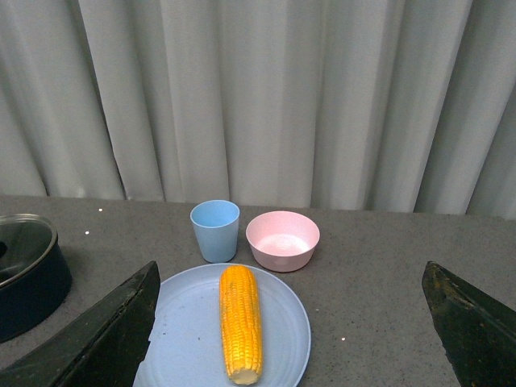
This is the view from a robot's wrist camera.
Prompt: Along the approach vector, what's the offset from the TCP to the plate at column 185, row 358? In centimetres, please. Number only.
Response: 15.8

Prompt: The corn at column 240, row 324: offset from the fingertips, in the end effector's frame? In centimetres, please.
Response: left 2.9, down 24.3, forward 17.1

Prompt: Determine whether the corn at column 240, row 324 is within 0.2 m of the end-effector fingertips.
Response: no

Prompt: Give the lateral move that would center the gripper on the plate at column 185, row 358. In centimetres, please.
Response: left 9.6

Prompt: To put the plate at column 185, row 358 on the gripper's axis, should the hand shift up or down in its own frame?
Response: down

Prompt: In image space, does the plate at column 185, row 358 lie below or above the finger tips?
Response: below

